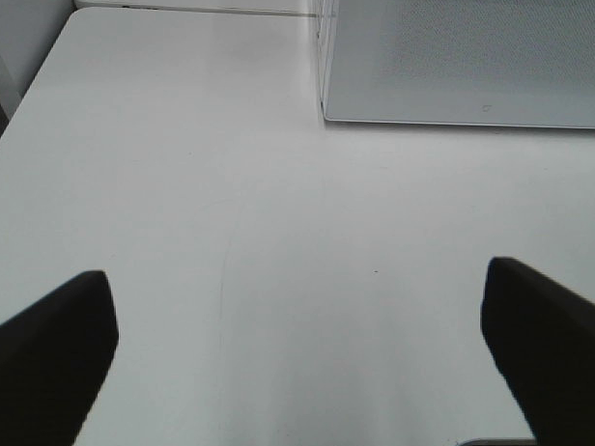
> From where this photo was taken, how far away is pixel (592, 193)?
Roughly 49.1 cm from the viewpoint.
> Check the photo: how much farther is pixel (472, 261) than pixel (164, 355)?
My estimate is 6.6 cm.
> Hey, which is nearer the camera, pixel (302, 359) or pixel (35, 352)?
Pixel (35, 352) is the nearer one.
